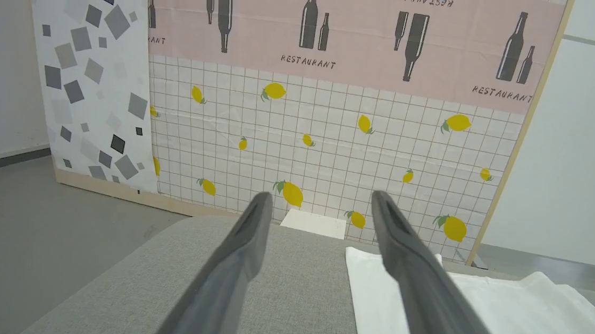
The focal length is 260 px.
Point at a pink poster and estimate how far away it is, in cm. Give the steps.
Location: (454, 51)
Opposite edges: (176, 57), (547, 57)
Apparent span = 547 - 176 = 371 px
True span ≈ 114.4 cm
Distance from the camera = focal length * true span / apparent span = 260 * 114.4 / 371 = 80.2 cm
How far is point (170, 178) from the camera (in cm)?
105.8
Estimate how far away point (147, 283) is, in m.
0.311
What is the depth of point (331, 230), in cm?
89.0
